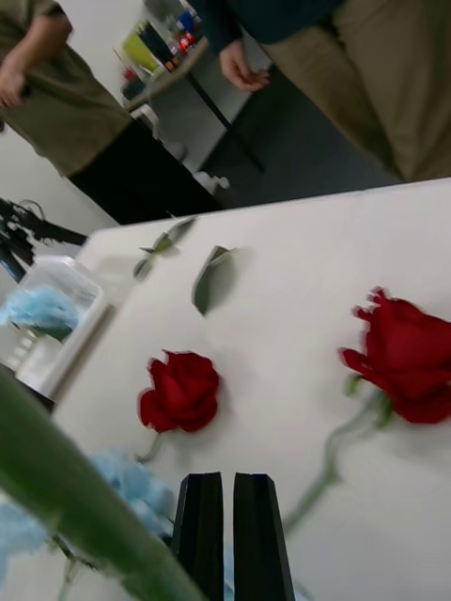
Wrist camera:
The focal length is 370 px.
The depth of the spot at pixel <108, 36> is 2.266 metres.
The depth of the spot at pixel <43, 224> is 1.037 metres.
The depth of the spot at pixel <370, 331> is 0.257 metres.
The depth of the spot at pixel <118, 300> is 0.719 metres.
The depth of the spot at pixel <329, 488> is 0.277 metres.
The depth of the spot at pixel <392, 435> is 0.269 metres.
